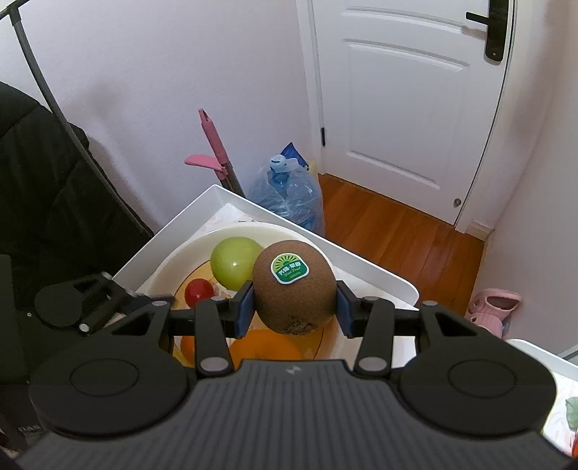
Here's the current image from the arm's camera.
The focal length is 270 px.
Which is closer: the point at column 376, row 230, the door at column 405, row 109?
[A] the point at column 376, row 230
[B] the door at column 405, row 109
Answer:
B
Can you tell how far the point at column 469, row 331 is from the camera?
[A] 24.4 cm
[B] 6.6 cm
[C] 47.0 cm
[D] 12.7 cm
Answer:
B
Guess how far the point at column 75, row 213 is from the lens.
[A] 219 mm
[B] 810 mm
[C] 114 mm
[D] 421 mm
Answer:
D
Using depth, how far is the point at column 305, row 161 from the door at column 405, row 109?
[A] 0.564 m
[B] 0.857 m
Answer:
A
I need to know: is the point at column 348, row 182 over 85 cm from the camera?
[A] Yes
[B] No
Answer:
A
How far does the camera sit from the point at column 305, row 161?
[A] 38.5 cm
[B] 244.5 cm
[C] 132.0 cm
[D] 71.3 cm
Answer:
C
